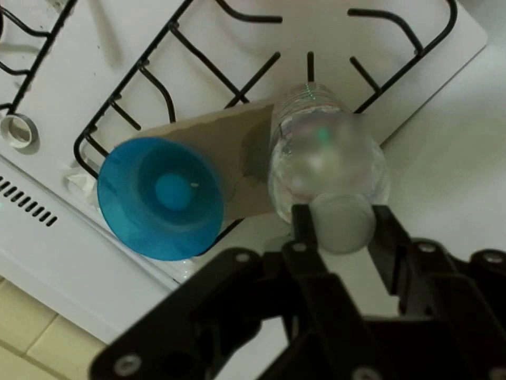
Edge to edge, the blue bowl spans 12.0 cm.
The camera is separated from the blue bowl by 39.8 cm.
